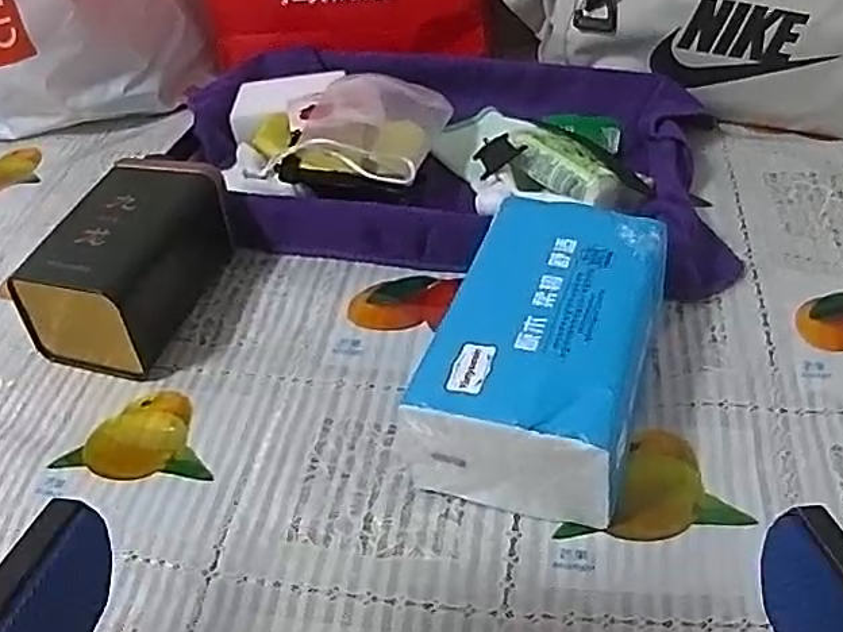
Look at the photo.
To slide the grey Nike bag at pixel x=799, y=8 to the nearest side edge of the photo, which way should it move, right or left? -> right
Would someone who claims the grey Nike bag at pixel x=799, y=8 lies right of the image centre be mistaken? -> no
